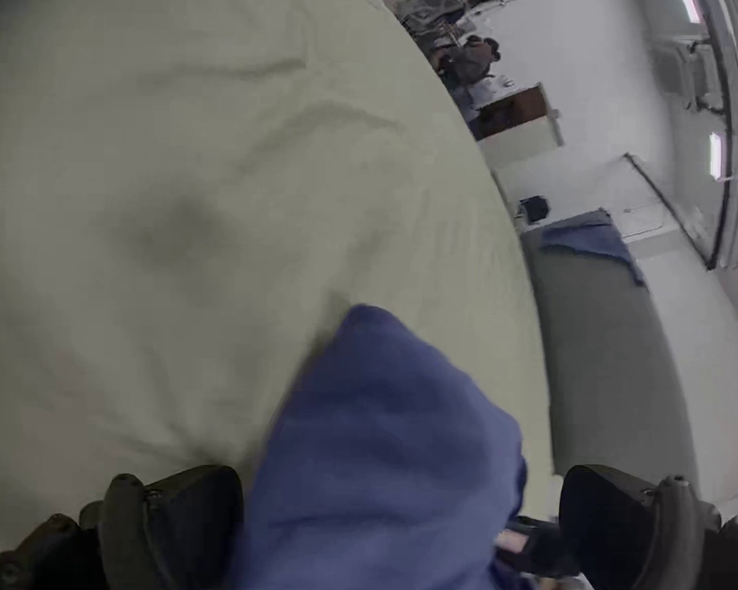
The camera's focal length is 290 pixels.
Operator: what depth is point (413,206) at
(in cm) A rough figure will do. Reply in plain English.
Robot: Seen from the camera, point (413,206) lies at a depth of 27cm.
Operator: what depth is point (463,318) at
(in cm) A rough figure will do. Reply in plain English.
Robot: Seen from the camera, point (463,318) lies at a depth of 30cm.
Operator: what depth is point (540,214) at
(in cm) A rough figure will do. Reply in plain English.
Robot: Seen from the camera, point (540,214) lies at a depth of 604cm.
Operator: what depth is point (580,277) at
(in cm) A rough figure will do. Reply in plain English.
Robot: Seen from the camera, point (580,277) lies at a depth of 101cm.
Operator: what depth is point (562,157) at
(in cm) A rough figure will do. Reply in plain English.
Robot: Seen from the camera, point (562,157) lies at a depth of 566cm.
Operator: what depth is point (596,334) at
(in cm) A rough figure will do. Reply in plain English.
Robot: Seen from the camera, point (596,334) lies at a depth of 84cm.
Operator: How far away does point (331,184) sit from the point where this was shot (cm)? A rough figure will do. Reply in plain English.
Robot: The estimated depth of point (331,184) from the camera is 18cm.
